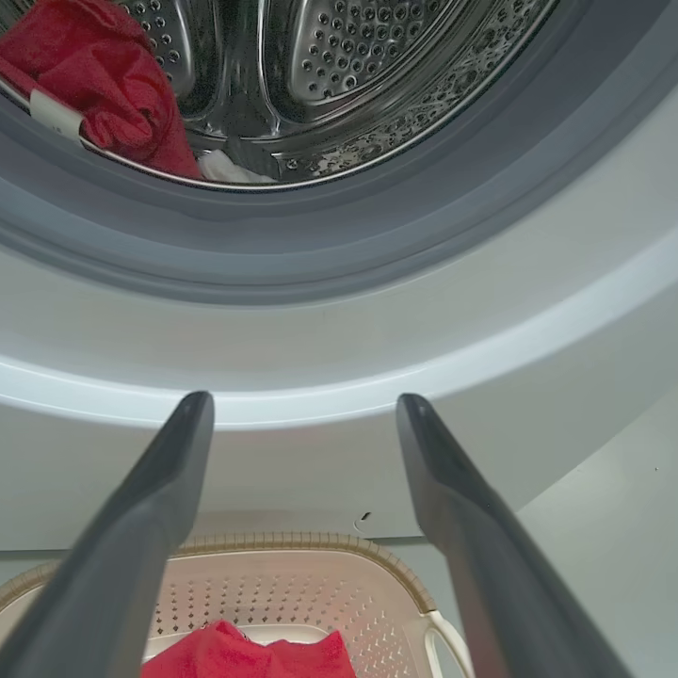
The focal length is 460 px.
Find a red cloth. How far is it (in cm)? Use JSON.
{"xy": [215, 653], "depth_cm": 32.0}
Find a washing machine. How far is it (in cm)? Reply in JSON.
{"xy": [596, 163], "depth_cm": 17.6}
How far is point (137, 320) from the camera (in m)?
0.210
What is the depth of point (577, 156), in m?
0.170
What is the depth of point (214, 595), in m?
0.327
